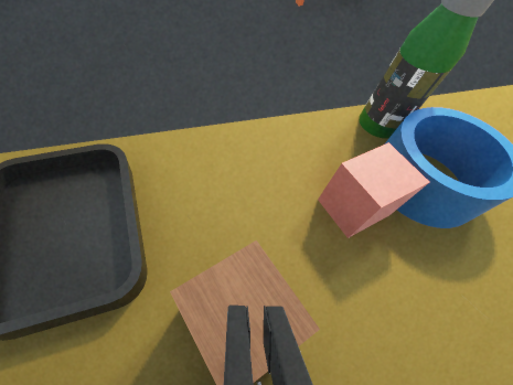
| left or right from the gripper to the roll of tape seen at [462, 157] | Right |
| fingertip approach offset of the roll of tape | 14.9 cm |
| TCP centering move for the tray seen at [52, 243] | Left: 14.3 cm; up: 1.5 cm |
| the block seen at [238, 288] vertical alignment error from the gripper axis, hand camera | Up: 0.4 cm |
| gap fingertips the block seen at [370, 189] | 12.6 cm |
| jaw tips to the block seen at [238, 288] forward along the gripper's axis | 2.8 cm |
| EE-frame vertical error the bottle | Up: 15.9 cm |
